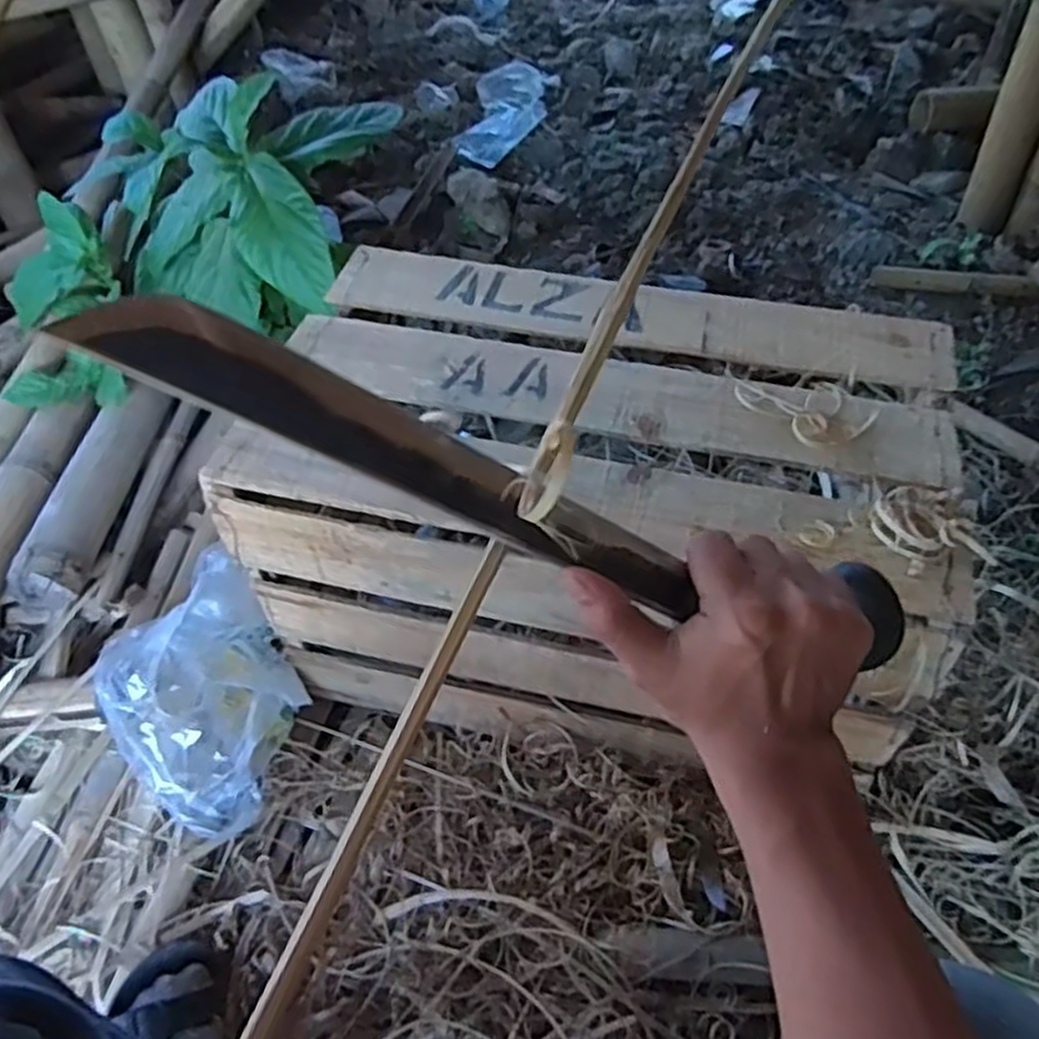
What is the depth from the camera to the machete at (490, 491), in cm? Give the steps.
Edge pixels: (65, 317), (899, 644)
Real size across the view ≈ 38.7 cm
Size in pixels = √((899 - 65)² + (644 - 317)²) = 896 px
Focal length ≈ 810 px
Distance = focal length × real size / size in pixels = 810 × 38.7 / 896 = 35.0 cm
